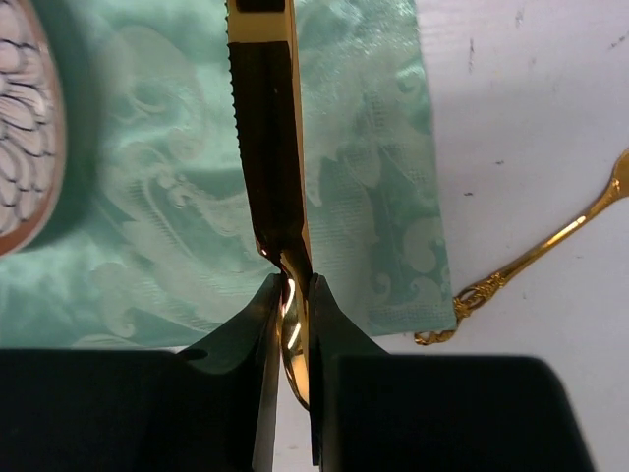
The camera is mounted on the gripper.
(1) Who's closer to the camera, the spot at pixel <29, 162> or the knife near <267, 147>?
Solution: knife near <267, 147>
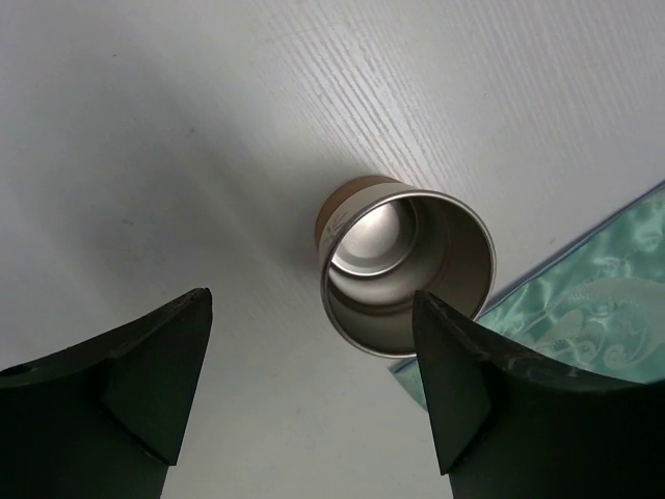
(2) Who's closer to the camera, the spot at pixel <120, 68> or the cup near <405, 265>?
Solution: spot at pixel <120, 68>
